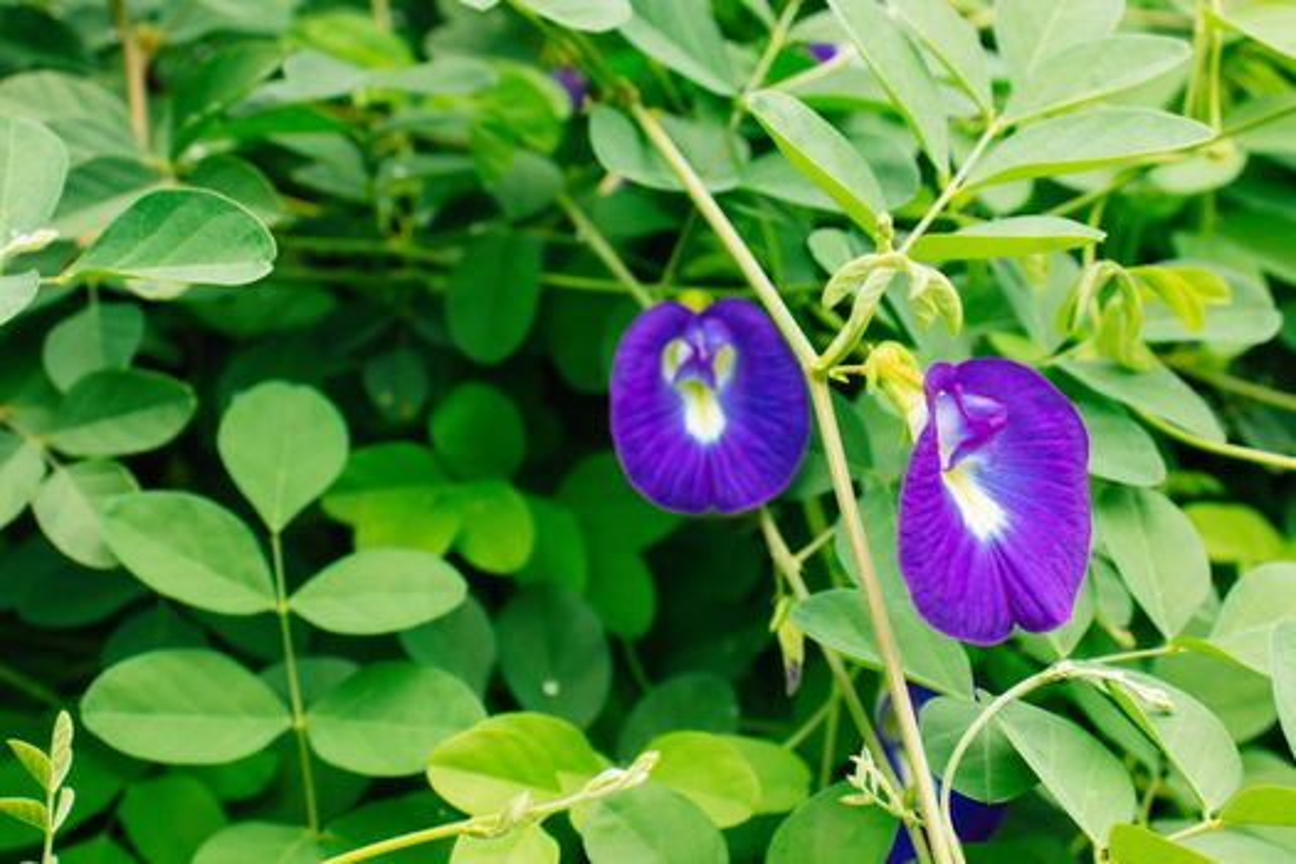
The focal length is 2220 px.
- length of the purple butterfly pea flower located at (996, 502): 4 centimeters
- the purple butterfly pea flower located at (996, 502) grip opening: 3 centimeters
- the broad green leaf located at (1087, 144) end-to-end length: 4 centimeters
- distance camera to the broad green leaf located at (1087, 144): 34 centimeters
